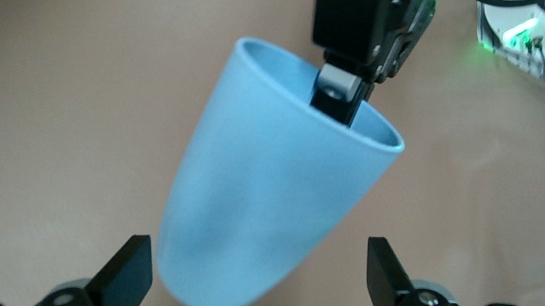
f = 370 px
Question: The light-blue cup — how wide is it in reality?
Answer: Best guess: 11 cm.

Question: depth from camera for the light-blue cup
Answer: Somewhere near 22 cm.

